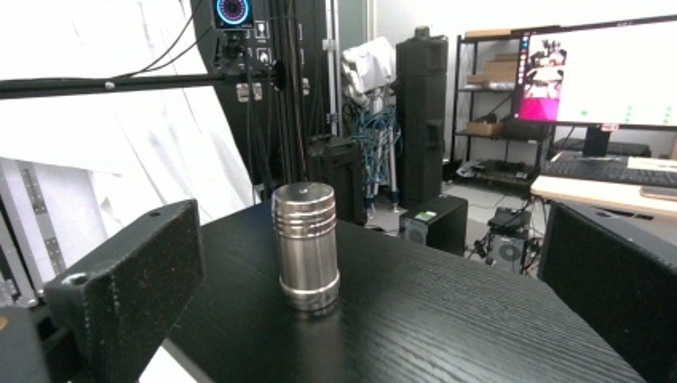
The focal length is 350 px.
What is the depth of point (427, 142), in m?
2.391
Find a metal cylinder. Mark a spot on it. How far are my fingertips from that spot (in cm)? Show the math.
Where the fingertips would meet: pixel (365, 210), depth ~ 11.2 cm
Metal cylinder: pixel (304, 208), depth ~ 21.0 cm
Forward = object depth - fingertip depth = 21.0 - 11.2 = 9.8 cm
Right of the fingertips ~ -2.9 cm
Down from the fingertips ~ 0.4 cm
Straight-line distance = sqrt(forward**2 + right**2 + down**2) = sqrt(9.8**2 + (-2.9)**2 + 0.4**2) = 10.2 cm
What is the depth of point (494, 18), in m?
2.695
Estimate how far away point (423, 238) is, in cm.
161.1
